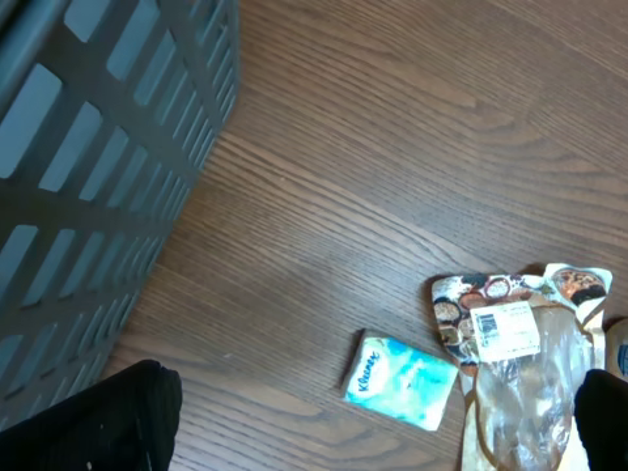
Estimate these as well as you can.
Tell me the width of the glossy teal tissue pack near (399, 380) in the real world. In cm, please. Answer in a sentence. The estimated width of the glossy teal tissue pack near (399, 380) is 5.1 cm.
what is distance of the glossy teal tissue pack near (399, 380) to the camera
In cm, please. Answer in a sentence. The distance between the lens and the glossy teal tissue pack near (399, 380) is 30.9 cm.
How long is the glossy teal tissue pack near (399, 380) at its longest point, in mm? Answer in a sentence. The physical length of the glossy teal tissue pack near (399, 380) comes to roughly 75 mm.
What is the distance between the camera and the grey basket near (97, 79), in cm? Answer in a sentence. The distance from the camera to the grey basket near (97, 79) is 12.4 cm.
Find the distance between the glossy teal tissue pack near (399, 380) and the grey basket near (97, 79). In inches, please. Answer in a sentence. The glossy teal tissue pack near (399, 380) and the grey basket near (97, 79) sit about 10.2 in from each other.
